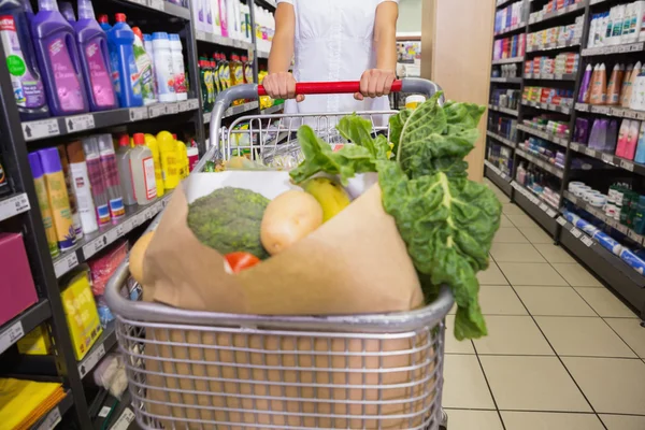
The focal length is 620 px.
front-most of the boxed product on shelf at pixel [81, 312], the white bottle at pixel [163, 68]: The boxed product on shelf
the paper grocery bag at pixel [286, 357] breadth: 0.32 meters
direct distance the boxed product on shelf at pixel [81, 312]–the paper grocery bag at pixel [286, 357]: 0.91 meters
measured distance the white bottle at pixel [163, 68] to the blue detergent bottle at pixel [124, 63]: 0.21 meters
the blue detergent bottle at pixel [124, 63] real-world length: 0.25 meters
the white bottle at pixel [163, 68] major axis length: 0.21 meters
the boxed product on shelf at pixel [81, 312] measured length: 0.21 meters
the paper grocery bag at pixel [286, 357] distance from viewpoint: 0.81 meters
